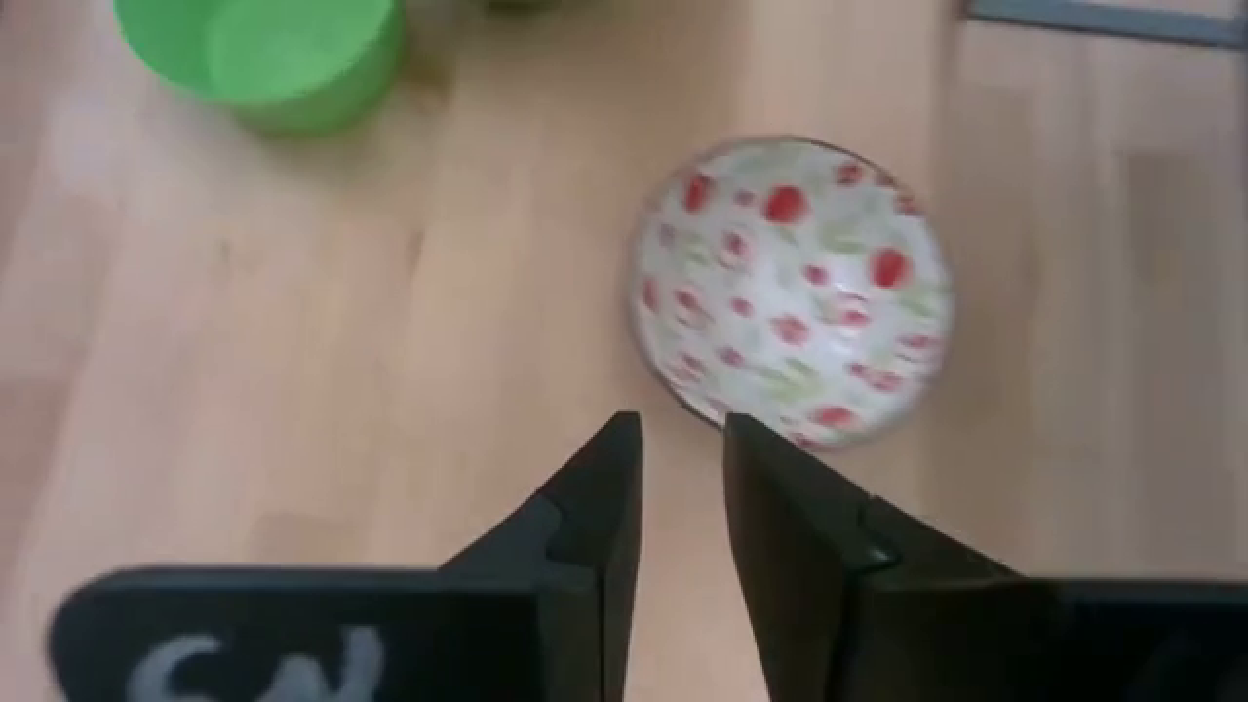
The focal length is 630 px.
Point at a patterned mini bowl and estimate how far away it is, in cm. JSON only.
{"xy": [790, 295], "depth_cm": 28.1}
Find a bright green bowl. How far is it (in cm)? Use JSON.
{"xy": [283, 59], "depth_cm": 30.5}
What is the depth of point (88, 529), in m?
0.265
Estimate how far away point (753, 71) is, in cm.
31.2
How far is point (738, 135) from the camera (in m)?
0.306
